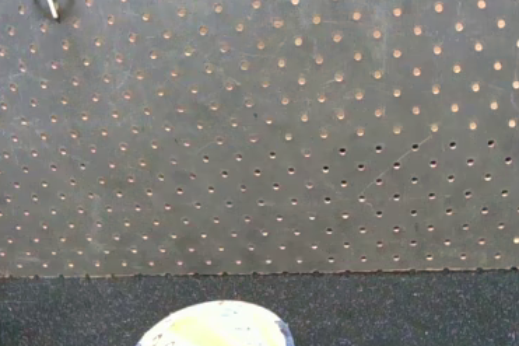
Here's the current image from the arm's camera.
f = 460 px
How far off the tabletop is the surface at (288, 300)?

around 0.0 in

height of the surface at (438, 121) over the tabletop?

around 4.7 in

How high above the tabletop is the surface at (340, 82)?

around 5.9 in

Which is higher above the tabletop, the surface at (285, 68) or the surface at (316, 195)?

the surface at (285, 68)

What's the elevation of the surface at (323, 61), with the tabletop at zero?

around 6.4 in

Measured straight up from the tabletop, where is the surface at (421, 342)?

around 0.0 in

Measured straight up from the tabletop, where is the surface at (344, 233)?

around 1.4 in

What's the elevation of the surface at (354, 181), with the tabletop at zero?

around 3.1 in

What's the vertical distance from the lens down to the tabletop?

around 9.0 in

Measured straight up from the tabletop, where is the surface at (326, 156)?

around 3.9 in

